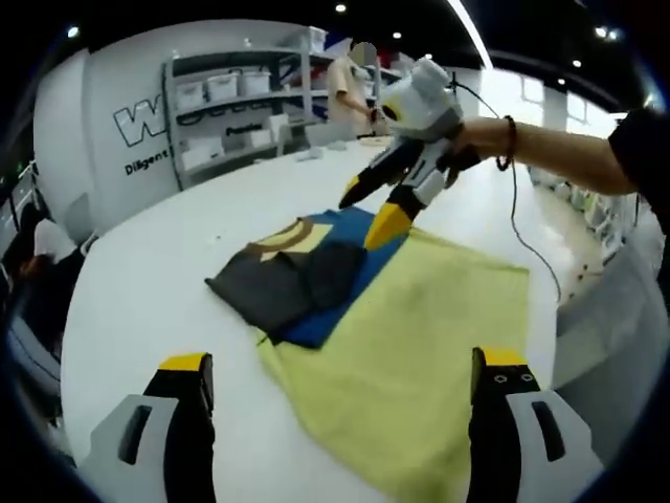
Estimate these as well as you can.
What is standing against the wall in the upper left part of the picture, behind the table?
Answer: A shelving unit with bins
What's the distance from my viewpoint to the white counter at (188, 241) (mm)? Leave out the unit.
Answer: 409
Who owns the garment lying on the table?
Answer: I can't tell from the photo who owns it.
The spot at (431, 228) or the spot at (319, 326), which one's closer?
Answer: spot at (319, 326)
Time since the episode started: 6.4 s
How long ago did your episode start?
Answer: The episode started 6.4 seconds ago.
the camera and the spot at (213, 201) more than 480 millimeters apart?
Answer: Yes.
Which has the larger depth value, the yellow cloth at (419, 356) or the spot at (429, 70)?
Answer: yellow cloth at (419, 356)
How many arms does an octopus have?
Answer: An octopus has eight arms.
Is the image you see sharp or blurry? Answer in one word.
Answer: Blurry
